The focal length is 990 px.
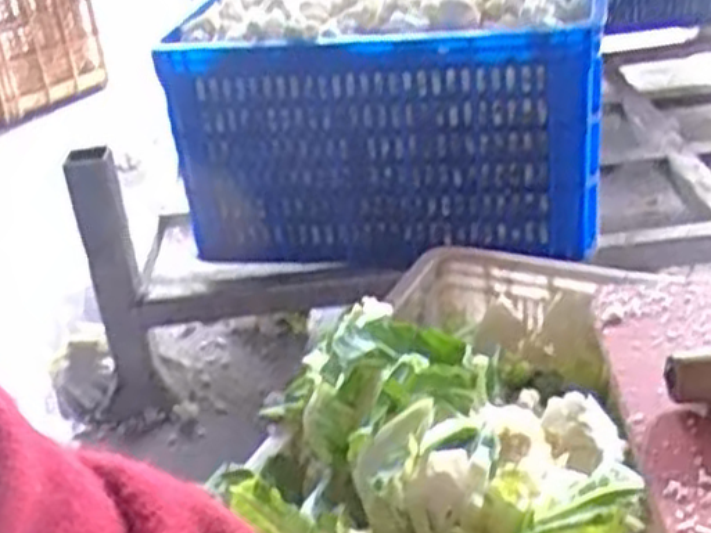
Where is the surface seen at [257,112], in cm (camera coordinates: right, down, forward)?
(-11.2, -17.5, 113.2)

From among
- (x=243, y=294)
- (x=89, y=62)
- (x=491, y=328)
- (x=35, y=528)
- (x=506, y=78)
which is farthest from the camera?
(x=89, y=62)

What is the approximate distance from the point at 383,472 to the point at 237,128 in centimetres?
64.5

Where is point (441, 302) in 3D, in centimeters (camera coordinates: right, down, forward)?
(8.4, 3.5, 97.0)

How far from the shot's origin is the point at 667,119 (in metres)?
1.64

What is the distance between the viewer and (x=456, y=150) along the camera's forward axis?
1118 mm

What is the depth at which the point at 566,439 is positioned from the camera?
0.73 m

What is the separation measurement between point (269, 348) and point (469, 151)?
0.39m

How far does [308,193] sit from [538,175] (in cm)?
27.0

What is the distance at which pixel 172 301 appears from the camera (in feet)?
3.98

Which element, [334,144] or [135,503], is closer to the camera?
[135,503]

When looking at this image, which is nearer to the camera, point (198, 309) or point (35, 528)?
point (35, 528)

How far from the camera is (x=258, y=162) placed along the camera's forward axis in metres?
1.16

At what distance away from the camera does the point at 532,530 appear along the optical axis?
23.24 inches

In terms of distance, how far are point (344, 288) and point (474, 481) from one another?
562 millimetres

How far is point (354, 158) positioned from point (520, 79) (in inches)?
8.35

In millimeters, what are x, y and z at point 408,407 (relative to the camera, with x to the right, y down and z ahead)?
(32, 85, 596)

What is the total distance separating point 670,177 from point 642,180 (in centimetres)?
5.5

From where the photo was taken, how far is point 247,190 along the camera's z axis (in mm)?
1178

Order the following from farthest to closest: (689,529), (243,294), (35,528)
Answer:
(243,294) → (689,529) → (35,528)

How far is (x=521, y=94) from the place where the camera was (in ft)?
3.53

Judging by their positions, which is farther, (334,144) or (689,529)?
(334,144)

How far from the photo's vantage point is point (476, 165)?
1123 millimetres
